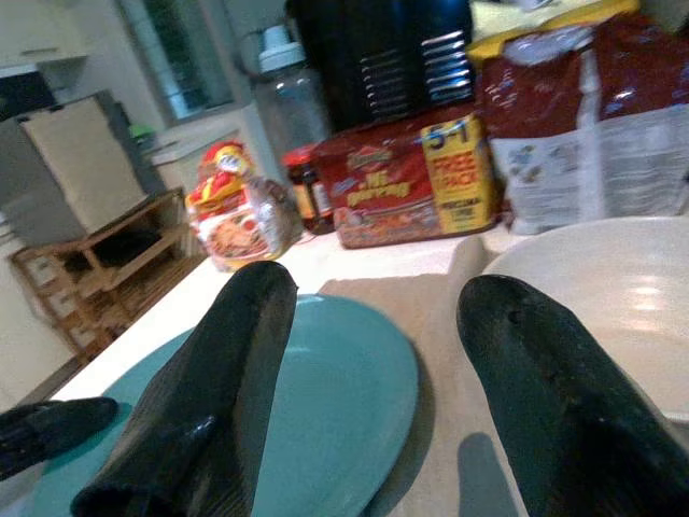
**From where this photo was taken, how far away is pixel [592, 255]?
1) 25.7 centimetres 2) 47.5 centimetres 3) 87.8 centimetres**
1

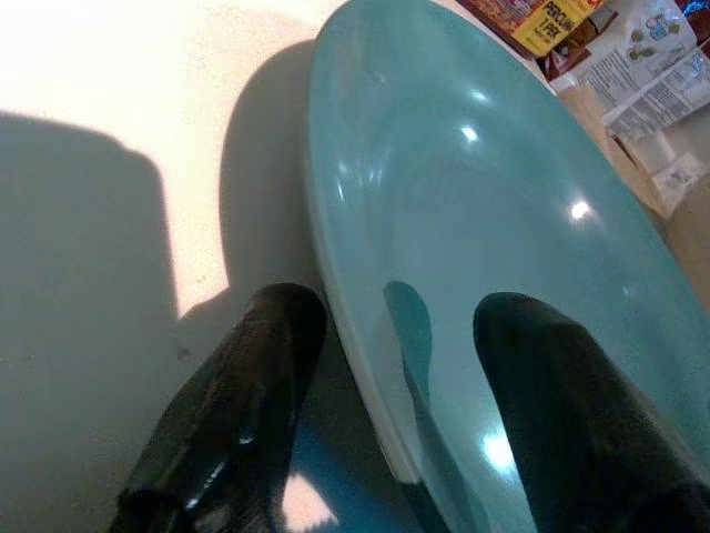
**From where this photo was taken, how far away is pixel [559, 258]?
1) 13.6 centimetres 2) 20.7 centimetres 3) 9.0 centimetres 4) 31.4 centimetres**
2

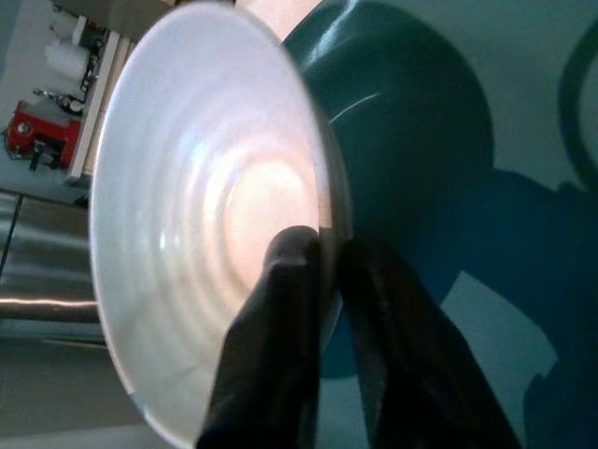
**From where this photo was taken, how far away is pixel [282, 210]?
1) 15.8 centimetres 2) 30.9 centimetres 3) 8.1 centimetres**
1

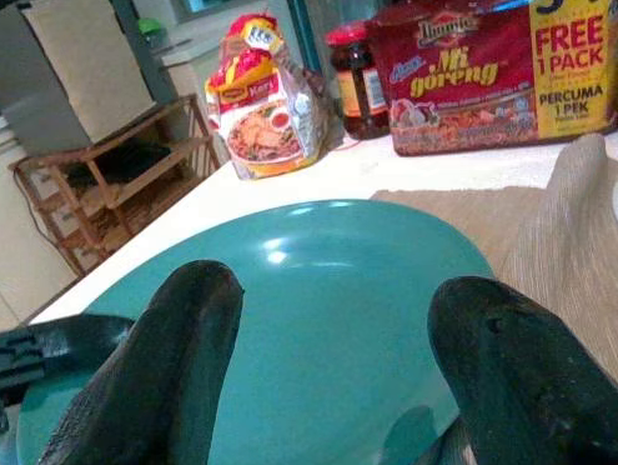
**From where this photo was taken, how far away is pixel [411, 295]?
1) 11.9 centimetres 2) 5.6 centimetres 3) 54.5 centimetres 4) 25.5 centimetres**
4

